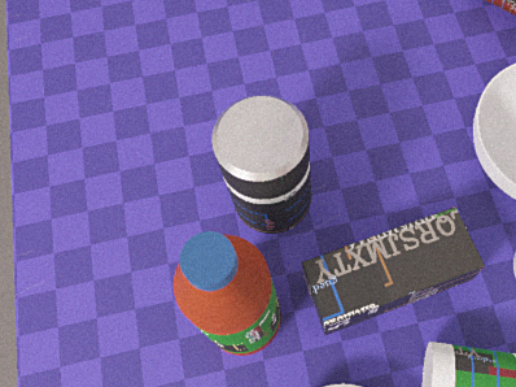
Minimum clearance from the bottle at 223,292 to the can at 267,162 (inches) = 1.5
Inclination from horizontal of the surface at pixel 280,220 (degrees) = 90
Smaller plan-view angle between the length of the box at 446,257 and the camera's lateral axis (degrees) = 18
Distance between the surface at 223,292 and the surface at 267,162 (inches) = 3.8
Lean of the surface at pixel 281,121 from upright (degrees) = 90
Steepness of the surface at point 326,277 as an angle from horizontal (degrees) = 0
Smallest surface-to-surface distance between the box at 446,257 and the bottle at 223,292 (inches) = 1.0
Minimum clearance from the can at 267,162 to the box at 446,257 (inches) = 1.5
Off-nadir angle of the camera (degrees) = 22
